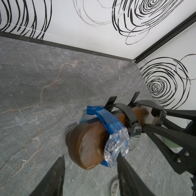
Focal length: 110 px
sideways offset of the blue watch at (117, 145) from fingertips:
right: 2.9 centimeters
the blue watch at (117, 145) camera depth:
11.8 centimeters
